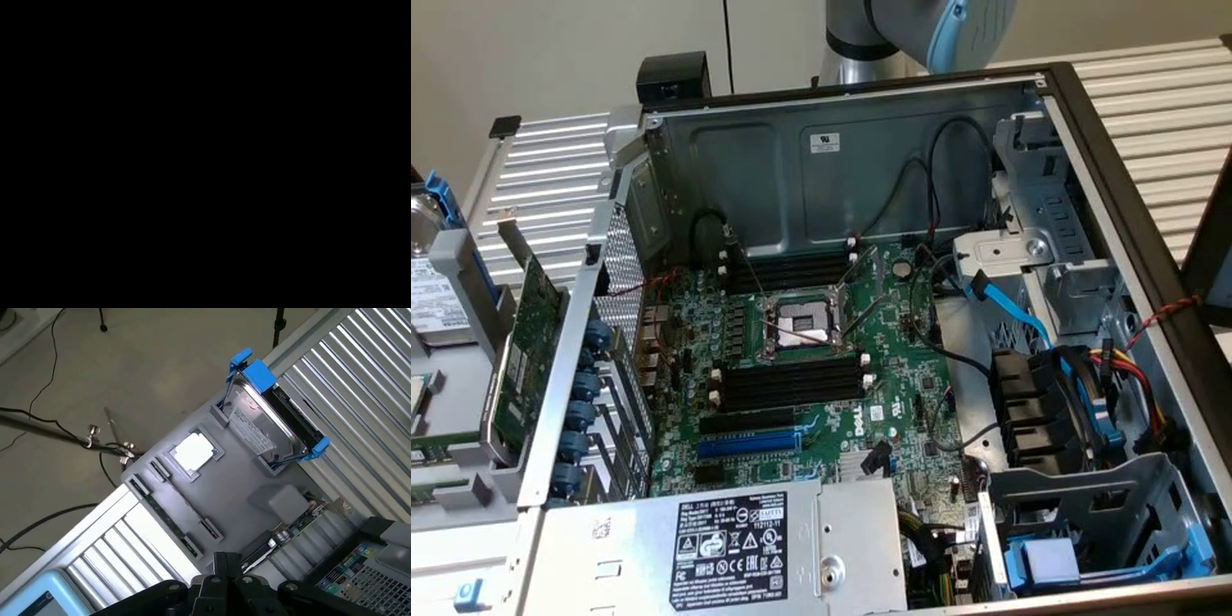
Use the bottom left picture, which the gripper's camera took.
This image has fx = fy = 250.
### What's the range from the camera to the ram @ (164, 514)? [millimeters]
351 millimeters

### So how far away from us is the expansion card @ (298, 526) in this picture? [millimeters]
289 millimeters

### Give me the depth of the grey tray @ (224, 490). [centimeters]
36.2 centimeters

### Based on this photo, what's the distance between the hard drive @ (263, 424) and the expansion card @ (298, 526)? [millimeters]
128 millimeters

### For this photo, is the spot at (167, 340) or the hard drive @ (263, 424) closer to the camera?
the hard drive @ (263, 424)

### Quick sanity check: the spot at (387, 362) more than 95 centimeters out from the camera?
no

